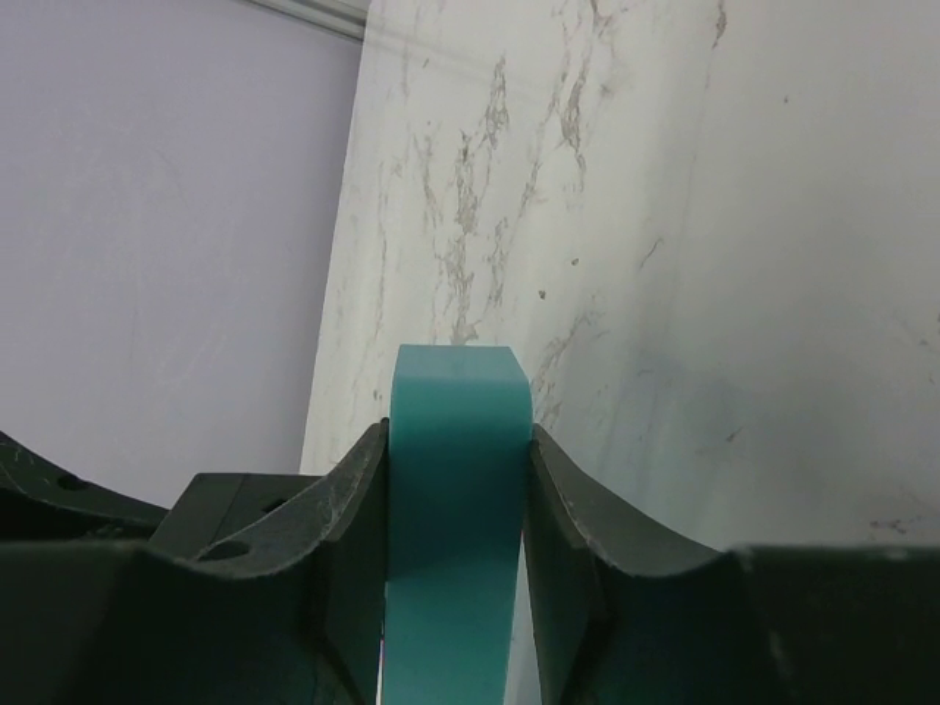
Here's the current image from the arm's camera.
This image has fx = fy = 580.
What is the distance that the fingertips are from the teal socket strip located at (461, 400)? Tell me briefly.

The separation between the fingertips and the teal socket strip located at (461, 400) measures 0.028m.

